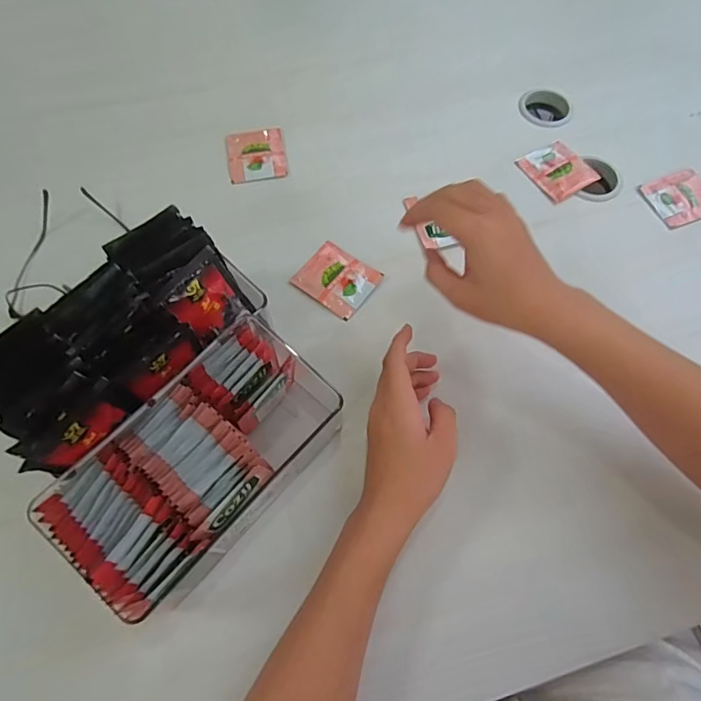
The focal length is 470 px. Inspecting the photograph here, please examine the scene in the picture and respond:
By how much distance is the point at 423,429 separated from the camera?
1.178ft

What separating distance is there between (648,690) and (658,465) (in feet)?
0.677

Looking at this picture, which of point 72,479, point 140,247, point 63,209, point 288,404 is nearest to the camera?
point 72,479

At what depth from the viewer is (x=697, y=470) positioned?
1.132 ft

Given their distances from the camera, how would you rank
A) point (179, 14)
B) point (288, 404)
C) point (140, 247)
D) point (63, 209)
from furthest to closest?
1. point (179, 14)
2. point (63, 209)
3. point (288, 404)
4. point (140, 247)

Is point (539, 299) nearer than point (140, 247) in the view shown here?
Yes

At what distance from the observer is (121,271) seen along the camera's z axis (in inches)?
14.59

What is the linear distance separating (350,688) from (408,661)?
5.7 centimetres

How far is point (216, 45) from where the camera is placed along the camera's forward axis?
0.837 m

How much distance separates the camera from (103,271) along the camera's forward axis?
0.371m

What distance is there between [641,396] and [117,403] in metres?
0.394

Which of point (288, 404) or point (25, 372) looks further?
point (288, 404)

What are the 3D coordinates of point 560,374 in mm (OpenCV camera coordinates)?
(191, 22, 419)

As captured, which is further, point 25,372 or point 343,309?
point 343,309

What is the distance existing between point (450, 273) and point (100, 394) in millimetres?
274

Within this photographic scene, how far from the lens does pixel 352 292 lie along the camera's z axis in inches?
18.79

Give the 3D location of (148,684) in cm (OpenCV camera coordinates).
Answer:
(-14.8, 24.5, 34.1)

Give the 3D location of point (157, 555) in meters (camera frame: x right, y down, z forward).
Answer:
(-0.129, 0.138, 0.313)

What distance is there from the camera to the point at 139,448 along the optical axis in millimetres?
335

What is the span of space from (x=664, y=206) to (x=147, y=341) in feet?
1.836

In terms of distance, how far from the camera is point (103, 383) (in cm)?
33.0

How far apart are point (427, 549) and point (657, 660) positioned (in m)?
0.255

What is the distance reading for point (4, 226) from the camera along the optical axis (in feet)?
1.969
